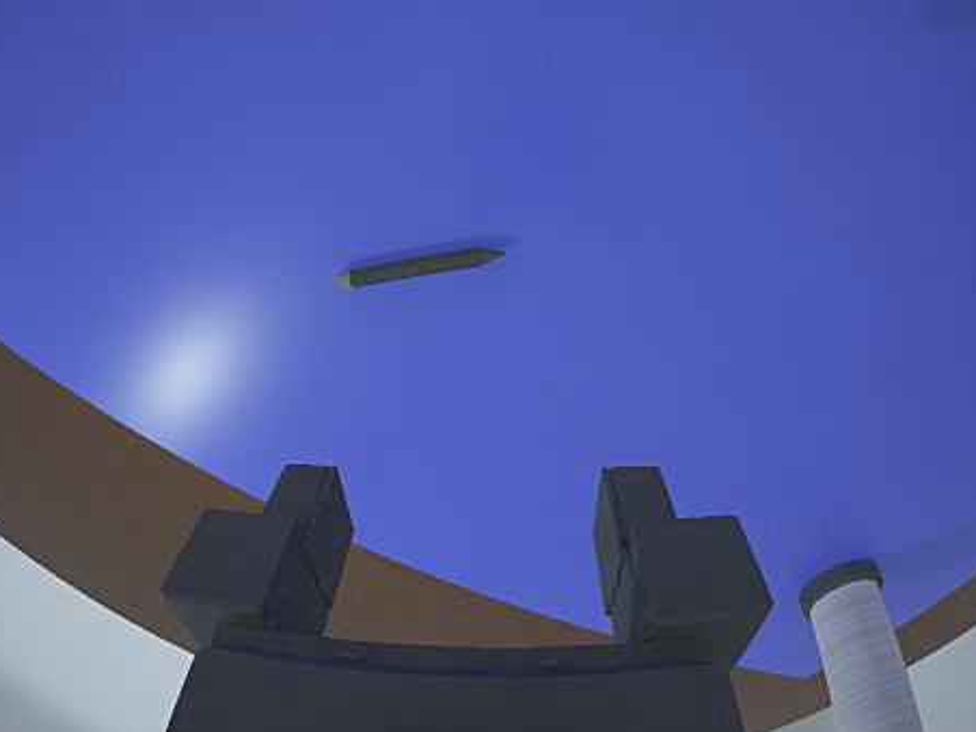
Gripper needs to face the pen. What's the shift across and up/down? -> left 3 centimetres and up 2 centimetres
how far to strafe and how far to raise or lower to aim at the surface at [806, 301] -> right 17 centimetres and up 1 centimetre
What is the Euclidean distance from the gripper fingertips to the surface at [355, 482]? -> 26 centimetres
